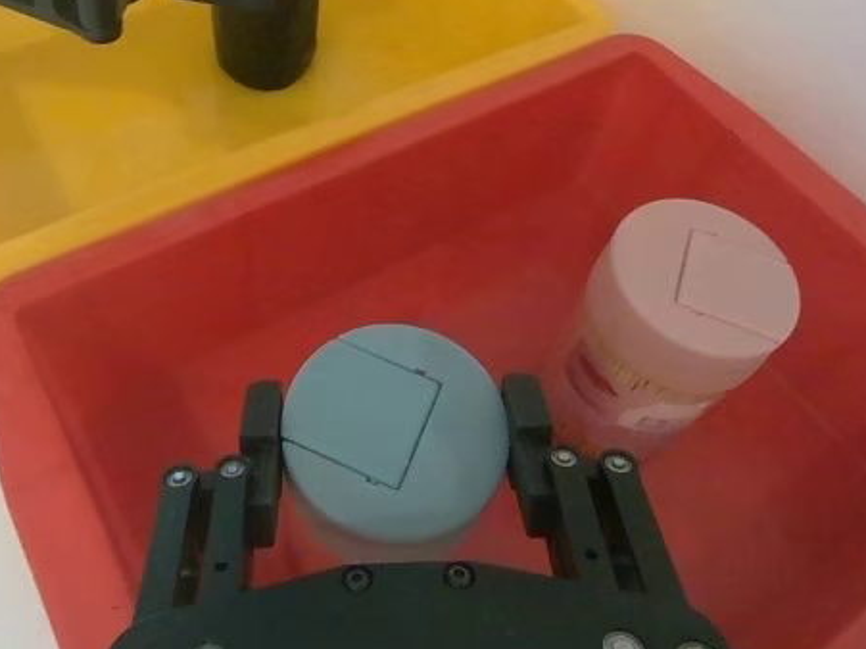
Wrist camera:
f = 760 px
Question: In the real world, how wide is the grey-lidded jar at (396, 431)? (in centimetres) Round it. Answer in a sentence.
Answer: Edge to edge, the grey-lidded jar at (396, 431) spans 5 cm.

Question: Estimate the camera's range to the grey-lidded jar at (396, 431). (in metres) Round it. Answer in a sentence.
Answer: The camera sees the grey-lidded jar at (396, 431) at a depth of 0.16 m.

